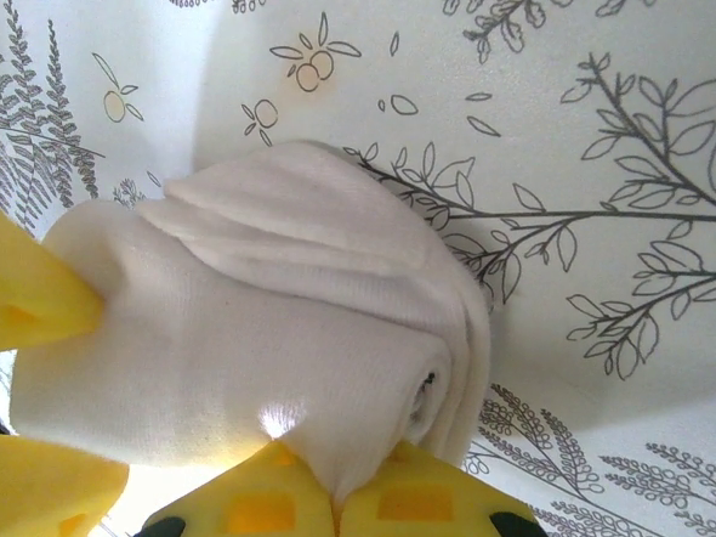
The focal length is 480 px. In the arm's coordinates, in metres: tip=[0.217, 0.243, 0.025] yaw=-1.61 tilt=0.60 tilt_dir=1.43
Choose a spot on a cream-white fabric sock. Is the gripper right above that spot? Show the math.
Cream-white fabric sock: pixel (285, 304)
Going straight down, the gripper lands at: (381, 411)
Offset right in the picture ≈ -0.012 m
Offset up in the picture ≈ 0.032 m
Picture right, in the arm's axes = (cos(yaw), sin(yaw)) = (cos(-1.61), sin(-1.61)) = (-0.039, -0.999)
Picture up, in the arm's axes = (-sin(yaw), cos(yaw)) = (0.999, -0.039)
Move = offset right × picture right + offset up × picture up = -0.012 × (-0.039, -0.999) + 0.032 × (0.999, -0.039) = (0.032, 0.011) m
Goal = tip + move = (0.217, 0.243) + (0.032, 0.011) = (0.249, 0.254) m
Distance to move = √(0.032² + 0.011²) = 0.034 m
Lined up (within 0.02 m)? 0.034 ≥ 0.02, so no
